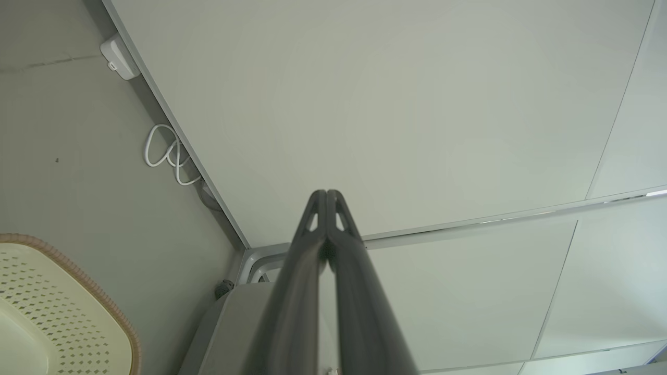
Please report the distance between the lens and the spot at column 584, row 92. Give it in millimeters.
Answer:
Somewhere near 631 millimeters.
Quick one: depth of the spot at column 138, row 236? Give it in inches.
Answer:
About 23.2 inches from the camera.
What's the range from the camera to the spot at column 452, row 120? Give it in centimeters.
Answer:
Maybe 67.5 centimeters.
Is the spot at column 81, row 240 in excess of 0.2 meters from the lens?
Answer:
Yes.
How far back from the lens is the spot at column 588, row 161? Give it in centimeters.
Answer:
About 72.8 centimeters from the camera.
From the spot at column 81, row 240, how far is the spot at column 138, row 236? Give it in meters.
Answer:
Estimated: 0.128 meters.
